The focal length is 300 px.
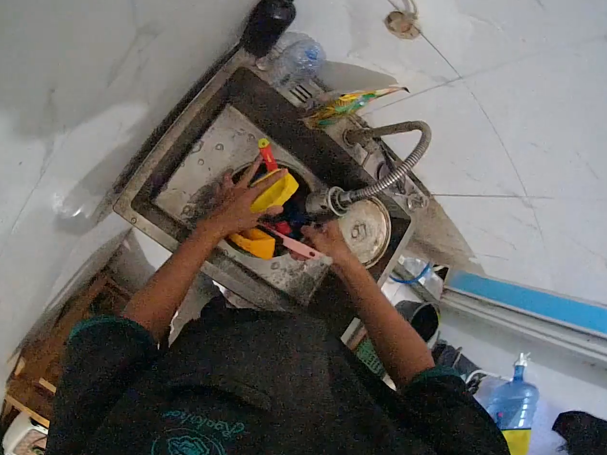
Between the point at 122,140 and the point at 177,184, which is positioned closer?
the point at 122,140

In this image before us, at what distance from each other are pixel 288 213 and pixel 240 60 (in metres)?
0.331

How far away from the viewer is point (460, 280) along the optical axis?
5.236 feet

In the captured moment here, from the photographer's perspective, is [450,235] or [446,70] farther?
[450,235]

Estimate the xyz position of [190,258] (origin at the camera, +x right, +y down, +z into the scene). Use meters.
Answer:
(-0.183, 0.052, 0.455)

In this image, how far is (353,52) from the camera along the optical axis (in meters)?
0.462

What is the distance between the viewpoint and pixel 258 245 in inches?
20.03

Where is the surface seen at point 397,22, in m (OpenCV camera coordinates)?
(0.148, -0.294, 0.339)

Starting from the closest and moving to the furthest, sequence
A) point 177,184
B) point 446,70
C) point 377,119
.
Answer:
point 446,70 < point 377,119 < point 177,184

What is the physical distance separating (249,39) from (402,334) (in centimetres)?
59.3

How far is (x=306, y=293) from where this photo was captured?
829mm

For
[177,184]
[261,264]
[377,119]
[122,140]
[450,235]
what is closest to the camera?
[122,140]

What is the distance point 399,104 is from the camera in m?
0.524

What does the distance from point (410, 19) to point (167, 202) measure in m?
0.634

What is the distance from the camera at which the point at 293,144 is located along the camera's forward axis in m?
0.735

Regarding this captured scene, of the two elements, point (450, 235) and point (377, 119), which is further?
point (450, 235)

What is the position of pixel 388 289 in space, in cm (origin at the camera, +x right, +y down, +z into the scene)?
(49.3, 35.0, 161.5)

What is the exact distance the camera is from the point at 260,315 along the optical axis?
54.4 cm

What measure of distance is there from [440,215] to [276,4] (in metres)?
0.690

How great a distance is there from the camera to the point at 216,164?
2.295 feet

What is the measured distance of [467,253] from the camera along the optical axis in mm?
918

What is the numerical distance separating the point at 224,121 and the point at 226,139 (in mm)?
47

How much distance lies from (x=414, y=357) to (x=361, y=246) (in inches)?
12.22
